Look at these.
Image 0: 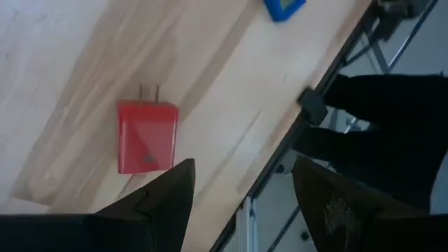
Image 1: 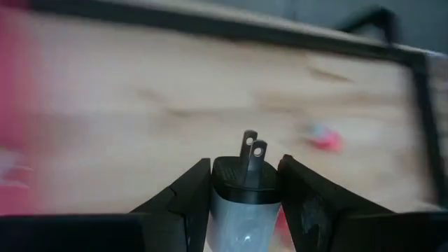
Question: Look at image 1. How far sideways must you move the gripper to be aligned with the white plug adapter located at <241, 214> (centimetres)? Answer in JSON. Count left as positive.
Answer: {"left_cm": 0.4}

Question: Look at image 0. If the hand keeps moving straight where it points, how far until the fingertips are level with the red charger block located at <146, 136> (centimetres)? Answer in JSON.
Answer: {"value_cm": 7.4}

